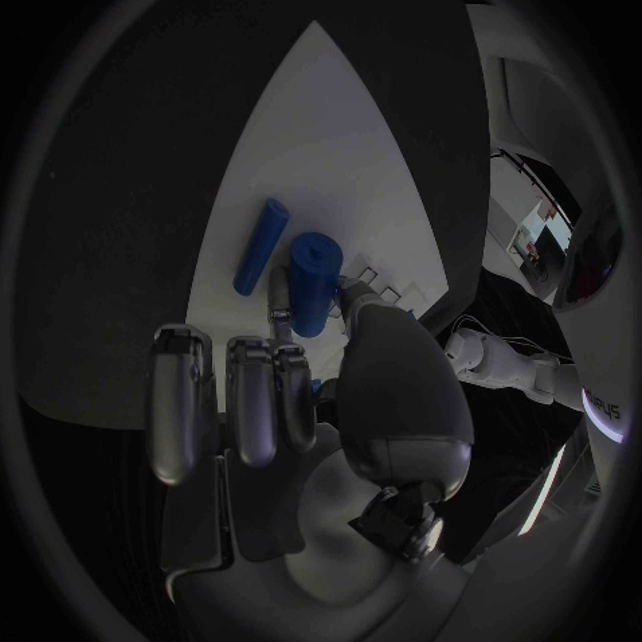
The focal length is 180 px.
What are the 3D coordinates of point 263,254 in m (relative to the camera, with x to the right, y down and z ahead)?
(-0.031, -0.029, 0.093)

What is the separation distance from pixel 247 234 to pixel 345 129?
0.073m

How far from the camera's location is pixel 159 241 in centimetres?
7.6

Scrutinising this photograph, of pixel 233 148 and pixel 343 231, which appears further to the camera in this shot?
pixel 343 231

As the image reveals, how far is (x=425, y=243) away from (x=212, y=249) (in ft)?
0.661

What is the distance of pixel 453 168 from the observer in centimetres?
11.8

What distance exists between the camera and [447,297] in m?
0.367

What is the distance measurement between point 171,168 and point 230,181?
3.2 centimetres

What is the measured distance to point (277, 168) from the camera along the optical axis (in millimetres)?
78

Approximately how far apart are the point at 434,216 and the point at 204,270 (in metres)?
0.207

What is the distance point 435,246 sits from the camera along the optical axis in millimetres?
191

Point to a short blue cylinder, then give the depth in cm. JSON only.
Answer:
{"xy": [313, 280], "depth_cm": 10.3}

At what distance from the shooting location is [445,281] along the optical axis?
0.928 ft

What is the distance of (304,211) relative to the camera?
0.334 ft

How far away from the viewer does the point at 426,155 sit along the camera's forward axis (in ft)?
0.336

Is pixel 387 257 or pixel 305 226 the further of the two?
pixel 387 257

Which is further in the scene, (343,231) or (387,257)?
(387,257)

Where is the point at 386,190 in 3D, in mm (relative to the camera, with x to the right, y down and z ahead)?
(47, -75, 113)

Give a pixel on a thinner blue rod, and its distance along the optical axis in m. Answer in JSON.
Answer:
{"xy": [261, 246], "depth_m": 0.090}
